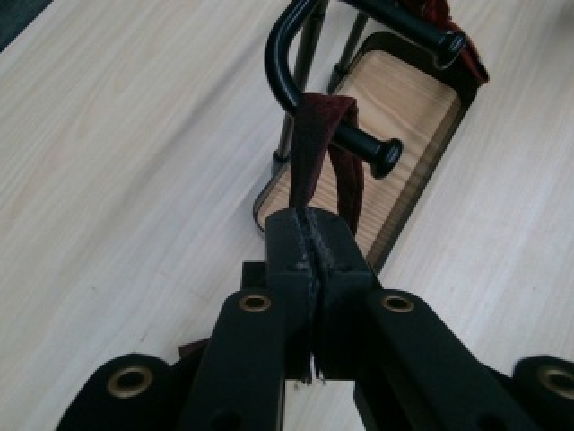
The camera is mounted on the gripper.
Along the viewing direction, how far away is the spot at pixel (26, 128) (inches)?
around 12.4 inches
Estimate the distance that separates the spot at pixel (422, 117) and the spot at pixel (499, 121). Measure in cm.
around 7.3 centimeters
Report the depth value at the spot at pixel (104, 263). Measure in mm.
around 288 millimeters
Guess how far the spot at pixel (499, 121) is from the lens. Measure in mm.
around 344 millimeters
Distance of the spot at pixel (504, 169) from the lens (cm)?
around 33.1 centimeters
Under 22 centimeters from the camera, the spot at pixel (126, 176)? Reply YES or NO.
NO
